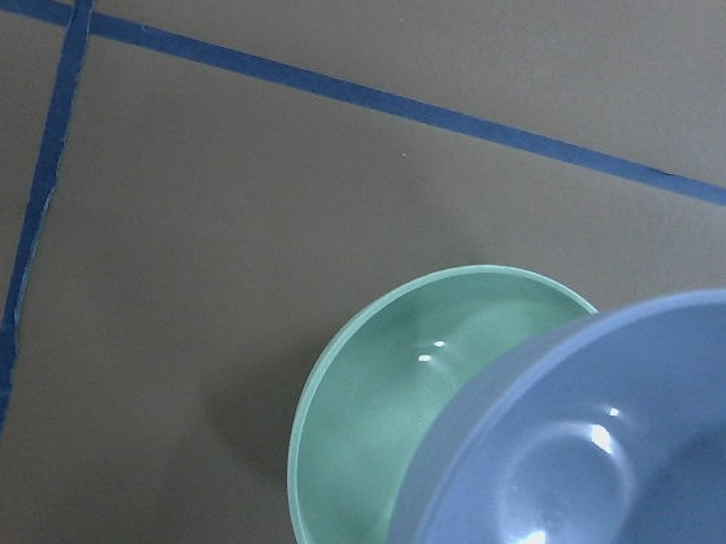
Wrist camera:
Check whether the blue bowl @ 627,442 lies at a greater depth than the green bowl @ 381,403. No
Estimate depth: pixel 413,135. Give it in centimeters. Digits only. 28.9
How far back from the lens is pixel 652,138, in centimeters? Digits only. 32.4
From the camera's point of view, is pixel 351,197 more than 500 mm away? No
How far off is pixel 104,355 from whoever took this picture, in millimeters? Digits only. 256
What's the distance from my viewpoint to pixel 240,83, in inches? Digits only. 10.5
